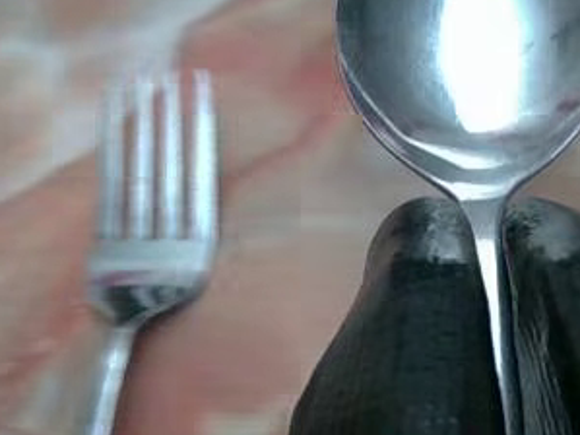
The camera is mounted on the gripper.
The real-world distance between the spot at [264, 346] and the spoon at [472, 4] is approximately 2.7in.
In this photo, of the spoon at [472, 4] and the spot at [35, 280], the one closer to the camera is the spoon at [472, 4].
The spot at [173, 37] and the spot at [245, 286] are 3.4in apart.
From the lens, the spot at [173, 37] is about 8.3in away.
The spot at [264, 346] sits 5.5in from the camera.
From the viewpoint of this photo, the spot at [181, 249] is 6.2in away.
